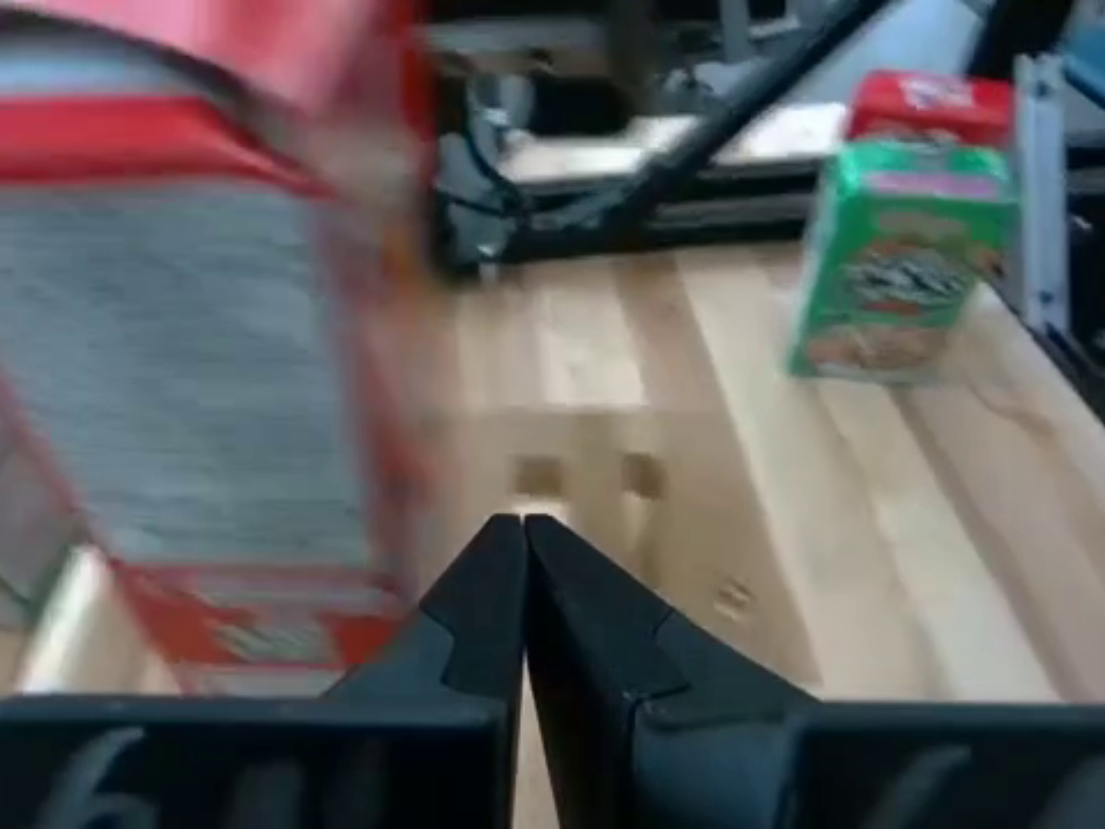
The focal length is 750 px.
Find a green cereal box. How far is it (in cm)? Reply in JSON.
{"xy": [908, 240], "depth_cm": 35.1}
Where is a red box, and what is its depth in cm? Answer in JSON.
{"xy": [912, 104], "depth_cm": 37.6}
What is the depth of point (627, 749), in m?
0.061
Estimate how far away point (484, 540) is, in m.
0.095
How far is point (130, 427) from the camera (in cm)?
9.0
